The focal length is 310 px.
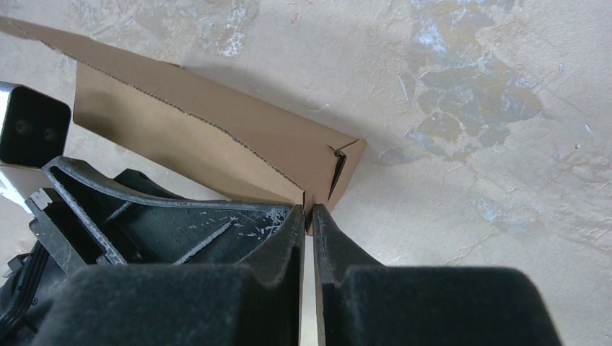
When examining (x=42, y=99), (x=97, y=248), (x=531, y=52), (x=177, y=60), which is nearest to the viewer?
(x=97, y=248)

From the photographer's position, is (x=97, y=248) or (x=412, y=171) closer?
(x=97, y=248)

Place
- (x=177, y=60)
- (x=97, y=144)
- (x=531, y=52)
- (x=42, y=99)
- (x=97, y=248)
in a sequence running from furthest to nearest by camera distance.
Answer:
(x=97, y=144)
(x=177, y=60)
(x=531, y=52)
(x=42, y=99)
(x=97, y=248)

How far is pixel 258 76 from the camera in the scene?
0.865 ft

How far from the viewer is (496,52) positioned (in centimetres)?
21.4

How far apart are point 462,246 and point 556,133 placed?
101 mm

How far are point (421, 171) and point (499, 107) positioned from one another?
2.72 inches

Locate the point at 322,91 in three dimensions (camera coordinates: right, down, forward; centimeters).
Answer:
(0.8, -6.9, 25.1)

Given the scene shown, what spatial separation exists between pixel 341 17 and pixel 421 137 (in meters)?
0.110

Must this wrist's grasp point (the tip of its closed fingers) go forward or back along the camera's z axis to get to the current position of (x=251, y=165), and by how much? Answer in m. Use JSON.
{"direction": "forward", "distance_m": 0.023}

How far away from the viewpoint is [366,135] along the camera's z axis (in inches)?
9.74

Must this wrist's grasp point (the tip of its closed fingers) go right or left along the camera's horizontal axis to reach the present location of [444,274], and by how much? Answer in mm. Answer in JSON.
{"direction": "right", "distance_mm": 16}

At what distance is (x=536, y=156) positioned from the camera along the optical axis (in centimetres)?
21.7

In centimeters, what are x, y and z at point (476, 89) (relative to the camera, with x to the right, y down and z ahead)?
(11.7, -6.3, 22.1)

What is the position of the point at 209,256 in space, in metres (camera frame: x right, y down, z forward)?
(-0.051, 0.039, 0.156)

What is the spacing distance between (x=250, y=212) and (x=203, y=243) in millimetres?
27

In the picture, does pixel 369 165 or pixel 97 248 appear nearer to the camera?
pixel 97 248

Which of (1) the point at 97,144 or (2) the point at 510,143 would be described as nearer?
(2) the point at 510,143

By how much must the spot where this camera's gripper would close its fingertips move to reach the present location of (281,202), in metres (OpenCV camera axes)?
(-0.015, -0.002, 0.021)

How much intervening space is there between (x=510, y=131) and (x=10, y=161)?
30.6 centimetres

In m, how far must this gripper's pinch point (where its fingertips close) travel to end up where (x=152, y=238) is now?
0.081

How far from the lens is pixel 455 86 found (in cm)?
22.4

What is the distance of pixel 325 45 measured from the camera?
0.244 meters

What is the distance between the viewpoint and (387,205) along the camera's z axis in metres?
0.252

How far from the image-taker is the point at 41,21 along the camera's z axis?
318 millimetres

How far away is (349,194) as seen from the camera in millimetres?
259

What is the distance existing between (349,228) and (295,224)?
158mm
